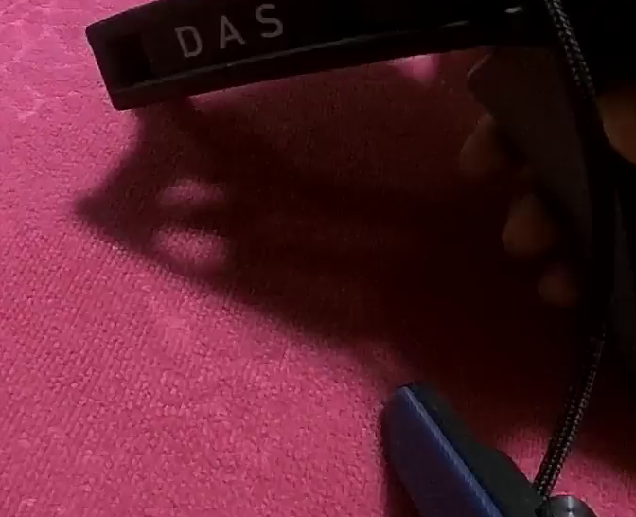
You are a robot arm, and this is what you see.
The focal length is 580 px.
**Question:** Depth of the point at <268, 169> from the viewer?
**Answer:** It's about 15.5 centimeters away.

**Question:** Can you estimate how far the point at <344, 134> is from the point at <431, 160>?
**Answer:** approx 2.7 centimeters

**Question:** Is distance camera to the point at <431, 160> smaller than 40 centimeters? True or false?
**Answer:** True

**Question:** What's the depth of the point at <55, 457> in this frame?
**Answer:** Depth: 10.1 centimeters.

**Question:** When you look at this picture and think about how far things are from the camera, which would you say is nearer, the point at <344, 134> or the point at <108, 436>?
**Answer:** The point at <108, 436>, by the look of it.

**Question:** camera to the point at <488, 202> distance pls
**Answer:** About 16.8 centimeters.

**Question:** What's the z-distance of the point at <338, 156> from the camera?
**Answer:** I'd estimate 16.3 centimeters.

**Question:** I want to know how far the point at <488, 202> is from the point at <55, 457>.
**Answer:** It's about 13.3 centimeters.

